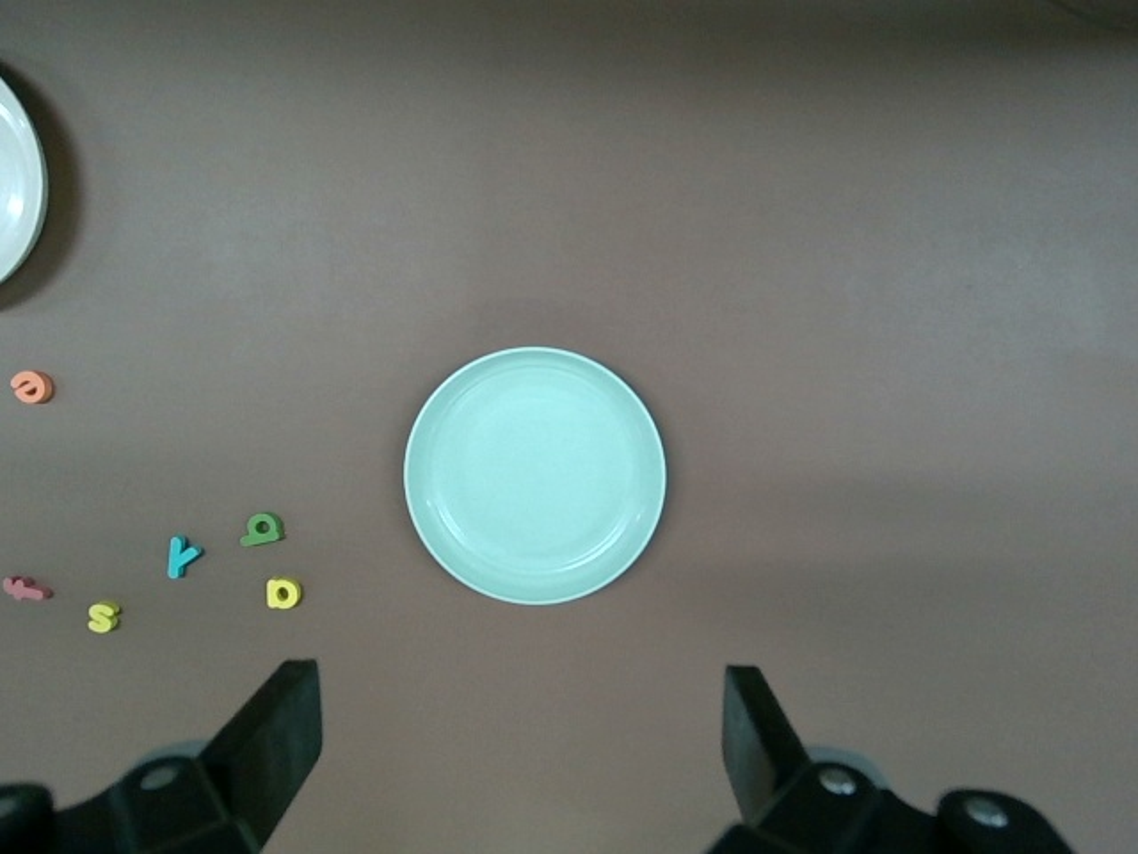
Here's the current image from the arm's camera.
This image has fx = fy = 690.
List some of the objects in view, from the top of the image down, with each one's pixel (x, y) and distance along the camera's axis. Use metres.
orange letter: [31, 386]; 0.539 m
turquoise plate: [534, 475]; 0.541 m
yellow letter: [281, 593]; 0.564 m
yellow letter: [104, 614]; 0.561 m

